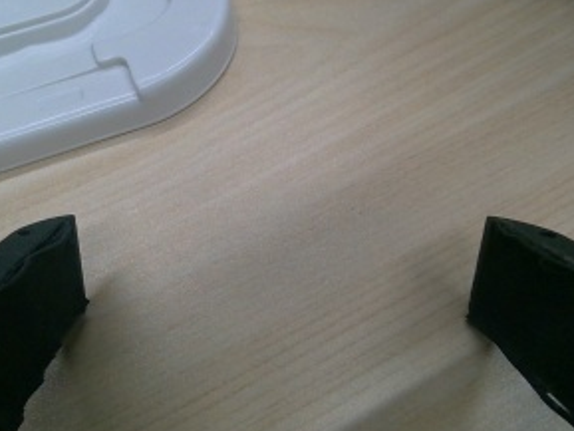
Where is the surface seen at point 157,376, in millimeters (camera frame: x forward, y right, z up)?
(90, -28, -35)

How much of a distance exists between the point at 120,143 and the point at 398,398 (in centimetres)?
9.3

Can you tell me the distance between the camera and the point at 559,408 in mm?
83

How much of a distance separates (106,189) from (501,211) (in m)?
0.10

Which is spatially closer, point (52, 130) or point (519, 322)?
point (519, 322)

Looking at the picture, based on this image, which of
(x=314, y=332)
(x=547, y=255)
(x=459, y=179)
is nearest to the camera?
(x=547, y=255)

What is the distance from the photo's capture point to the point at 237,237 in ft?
0.35

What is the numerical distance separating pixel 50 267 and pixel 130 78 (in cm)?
6.1

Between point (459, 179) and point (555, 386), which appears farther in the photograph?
point (459, 179)

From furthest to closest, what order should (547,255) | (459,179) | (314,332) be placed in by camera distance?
1. (459,179)
2. (314,332)
3. (547,255)

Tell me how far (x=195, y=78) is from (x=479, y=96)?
84 millimetres

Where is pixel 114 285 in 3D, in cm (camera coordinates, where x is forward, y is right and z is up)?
(9.8, -4.1, -1.6)

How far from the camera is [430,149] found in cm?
12.4

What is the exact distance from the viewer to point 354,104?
129 mm

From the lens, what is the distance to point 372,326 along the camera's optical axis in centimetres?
10.0

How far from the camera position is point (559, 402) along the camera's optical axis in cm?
7.8

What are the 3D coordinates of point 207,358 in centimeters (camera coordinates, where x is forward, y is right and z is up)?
(9.3, -1.8, -3.1)

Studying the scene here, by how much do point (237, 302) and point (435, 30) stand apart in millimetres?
111

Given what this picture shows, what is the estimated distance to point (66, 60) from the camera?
0.379ft

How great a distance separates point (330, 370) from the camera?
0.10 meters

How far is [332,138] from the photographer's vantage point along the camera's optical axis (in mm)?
123

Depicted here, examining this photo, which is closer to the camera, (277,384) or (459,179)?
(277,384)
